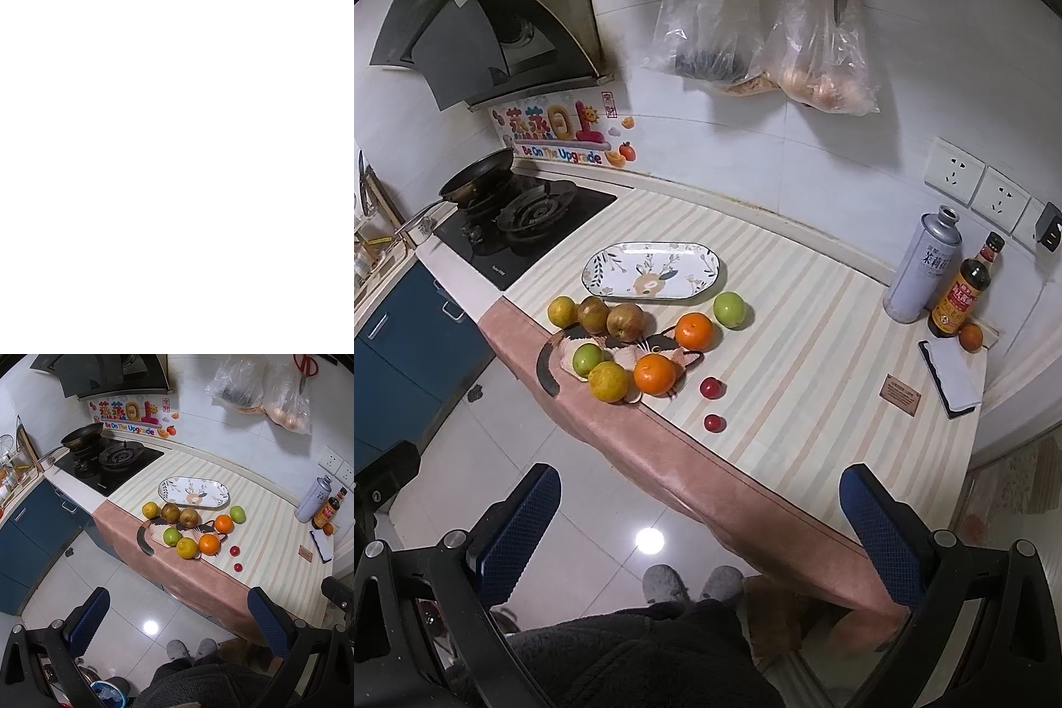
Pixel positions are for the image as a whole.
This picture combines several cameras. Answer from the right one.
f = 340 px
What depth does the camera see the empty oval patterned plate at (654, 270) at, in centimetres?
Roughly 66.6 cm.
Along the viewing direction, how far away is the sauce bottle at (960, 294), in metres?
I'd estimate 0.464 m.
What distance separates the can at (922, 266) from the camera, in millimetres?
Depth: 466 mm.
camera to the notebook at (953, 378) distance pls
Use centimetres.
Roughly 49.8 cm.
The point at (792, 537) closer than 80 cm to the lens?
yes
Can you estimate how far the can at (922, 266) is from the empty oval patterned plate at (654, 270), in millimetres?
Close to 505 mm.
